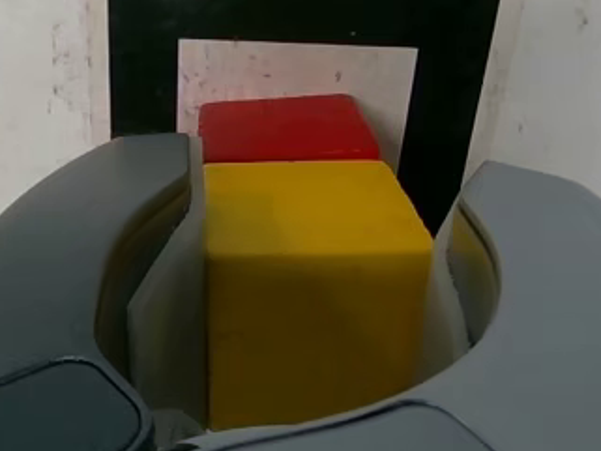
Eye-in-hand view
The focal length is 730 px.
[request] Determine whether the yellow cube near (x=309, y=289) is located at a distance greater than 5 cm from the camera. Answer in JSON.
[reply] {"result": true}
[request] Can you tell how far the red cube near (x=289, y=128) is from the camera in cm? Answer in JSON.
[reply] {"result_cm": 17.0}
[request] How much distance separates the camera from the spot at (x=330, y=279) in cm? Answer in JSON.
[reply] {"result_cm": 11.5}
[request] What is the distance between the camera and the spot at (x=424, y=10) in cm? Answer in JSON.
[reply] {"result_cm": 18.4}
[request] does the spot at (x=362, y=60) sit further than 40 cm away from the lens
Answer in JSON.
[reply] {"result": false}
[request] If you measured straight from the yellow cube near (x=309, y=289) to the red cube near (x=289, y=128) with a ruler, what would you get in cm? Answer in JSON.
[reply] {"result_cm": 6.3}
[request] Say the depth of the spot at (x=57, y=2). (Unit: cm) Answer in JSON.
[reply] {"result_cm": 17.4}
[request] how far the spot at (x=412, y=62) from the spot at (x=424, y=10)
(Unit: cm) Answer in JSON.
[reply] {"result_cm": 1.3}
